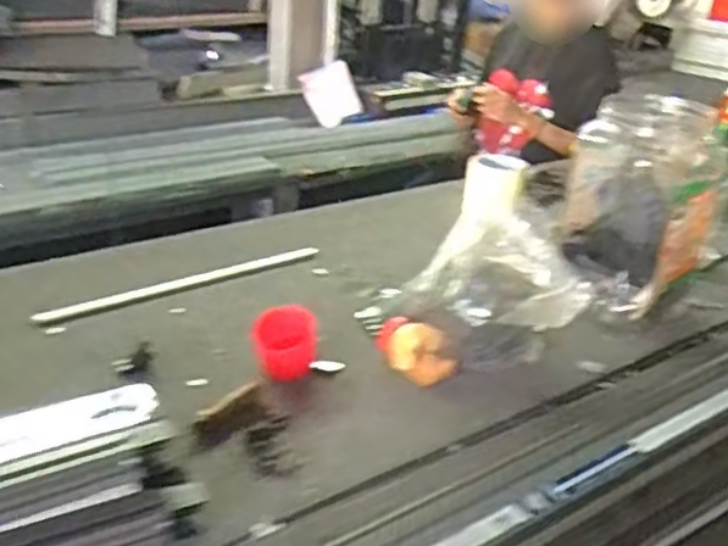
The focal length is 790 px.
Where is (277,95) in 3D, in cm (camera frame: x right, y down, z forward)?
(-25.5, -52.2, 230.7)

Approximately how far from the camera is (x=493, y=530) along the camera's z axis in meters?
0.665

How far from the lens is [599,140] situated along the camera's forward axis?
3.430 ft

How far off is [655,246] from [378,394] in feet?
1.302

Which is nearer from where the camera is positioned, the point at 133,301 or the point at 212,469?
the point at 212,469

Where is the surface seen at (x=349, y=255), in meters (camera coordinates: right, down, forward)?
(-0.023, -0.028, 1.234)

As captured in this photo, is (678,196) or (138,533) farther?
(678,196)

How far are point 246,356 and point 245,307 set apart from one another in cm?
9.6

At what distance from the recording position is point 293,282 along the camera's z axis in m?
1.121

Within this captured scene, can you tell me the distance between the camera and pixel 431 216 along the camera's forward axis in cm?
134.1

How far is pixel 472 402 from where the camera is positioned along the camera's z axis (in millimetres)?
886

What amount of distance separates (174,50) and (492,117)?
2.857ft

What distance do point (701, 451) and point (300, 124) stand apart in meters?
1.658

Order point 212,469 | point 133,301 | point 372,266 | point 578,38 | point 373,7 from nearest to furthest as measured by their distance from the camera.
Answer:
point 212,469 < point 133,301 < point 372,266 < point 578,38 < point 373,7

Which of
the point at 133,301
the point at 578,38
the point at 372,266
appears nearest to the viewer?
the point at 133,301

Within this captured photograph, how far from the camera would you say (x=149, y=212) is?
1.763 m

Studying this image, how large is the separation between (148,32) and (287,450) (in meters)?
1.589

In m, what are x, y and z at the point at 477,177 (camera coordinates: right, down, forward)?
(0.190, -0.160, 1.322)

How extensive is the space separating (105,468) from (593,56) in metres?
1.654

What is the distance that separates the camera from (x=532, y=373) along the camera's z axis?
939 millimetres

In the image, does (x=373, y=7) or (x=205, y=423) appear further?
(x=373, y=7)

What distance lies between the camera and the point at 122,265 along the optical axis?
1094 mm

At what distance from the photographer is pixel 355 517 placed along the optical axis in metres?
0.668
